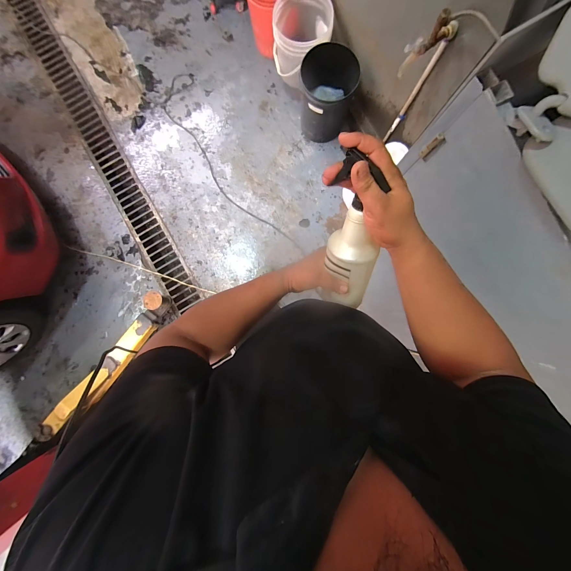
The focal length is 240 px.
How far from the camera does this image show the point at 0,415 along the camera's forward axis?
1.48 m

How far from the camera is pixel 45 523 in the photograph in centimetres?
14.7

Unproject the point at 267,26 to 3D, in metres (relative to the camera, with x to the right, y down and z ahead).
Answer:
(-0.106, -1.498, 1.408)

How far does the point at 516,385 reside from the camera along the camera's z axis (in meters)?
0.30

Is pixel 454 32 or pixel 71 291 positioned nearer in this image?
pixel 454 32

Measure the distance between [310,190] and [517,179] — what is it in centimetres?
127.7

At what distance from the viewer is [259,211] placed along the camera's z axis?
1563mm

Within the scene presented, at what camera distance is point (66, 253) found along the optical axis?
148.6 cm

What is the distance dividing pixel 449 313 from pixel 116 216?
1.85m

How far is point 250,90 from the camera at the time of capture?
1.59 m

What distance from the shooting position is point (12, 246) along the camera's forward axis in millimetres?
1187

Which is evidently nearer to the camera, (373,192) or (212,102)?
(373,192)

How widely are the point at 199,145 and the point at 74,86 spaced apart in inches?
35.82

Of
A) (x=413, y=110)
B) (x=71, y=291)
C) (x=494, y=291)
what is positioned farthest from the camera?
(x=71, y=291)

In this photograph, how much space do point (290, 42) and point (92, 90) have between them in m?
1.32

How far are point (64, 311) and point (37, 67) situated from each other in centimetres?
172.3

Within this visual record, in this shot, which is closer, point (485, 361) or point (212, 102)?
point (485, 361)

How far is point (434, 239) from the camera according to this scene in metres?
0.58

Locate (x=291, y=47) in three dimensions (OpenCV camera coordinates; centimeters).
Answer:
(2.9, -120.7, 123.3)

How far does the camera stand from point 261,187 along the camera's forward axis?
1.56m

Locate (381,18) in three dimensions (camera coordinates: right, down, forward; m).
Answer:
(0.446, -1.236, 1.126)

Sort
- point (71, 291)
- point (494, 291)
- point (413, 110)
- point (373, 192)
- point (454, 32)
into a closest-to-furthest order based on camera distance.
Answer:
point (373, 192) → point (494, 291) → point (454, 32) → point (413, 110) → point (71, 291)

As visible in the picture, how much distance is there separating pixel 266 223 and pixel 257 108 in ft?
2.45
